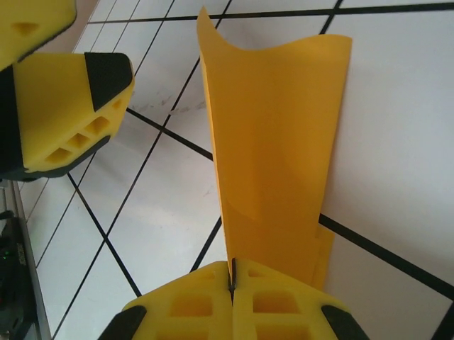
Could you tell me the side and height adjustment to line the gripper up with the thin orange-yellow paper sheet @ (274, 98), in mm? A rough figure will do. Reply in plain English. That's 23 millimetres right and 42 millimetres up.
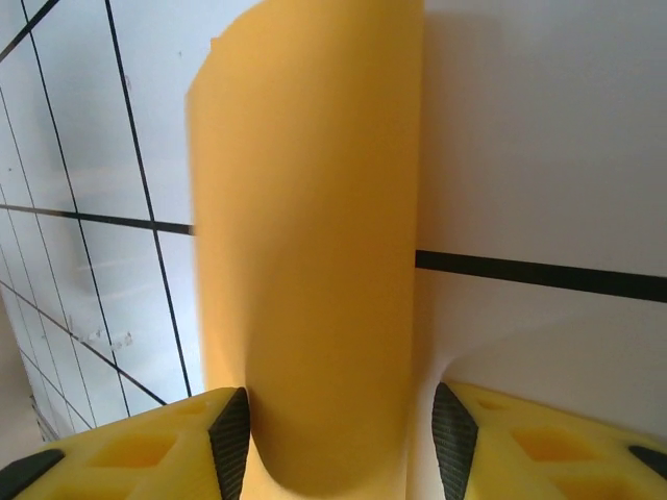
Could you tell me the side and height adjustment to line the gripper up with the orange-yellow paper @ (304, 94), in mm? A rough figure will do. Reply in plain English. That's 7 millimetres left and 65 millimetres up.
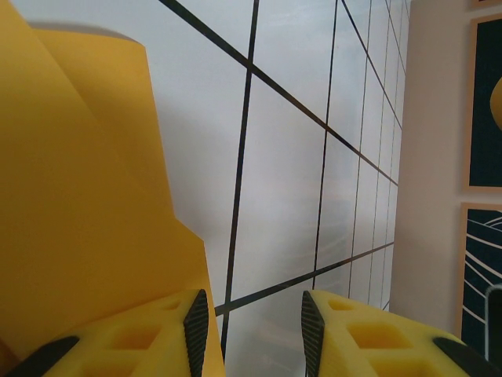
Could you tell me the side and height adjustment to line the gripper up with the thin orange-yellow paper sheet @ (96, 247), in mm? A rough figure will do. Reply in plain English. That's 37 millimetres left and 28 millimetres up.
